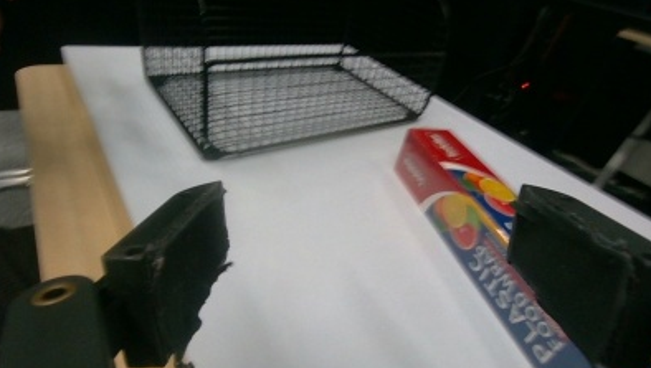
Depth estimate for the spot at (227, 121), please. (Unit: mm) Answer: Depth: 417 mm.
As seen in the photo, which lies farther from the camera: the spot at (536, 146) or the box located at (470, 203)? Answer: The spot at (536, 146) is the farther one.
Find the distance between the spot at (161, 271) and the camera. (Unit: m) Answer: The depth is 0.056 m.
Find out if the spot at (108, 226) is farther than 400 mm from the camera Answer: no
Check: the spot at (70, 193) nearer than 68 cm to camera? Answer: yes
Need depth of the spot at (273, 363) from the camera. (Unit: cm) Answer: Around 20.7 cm.
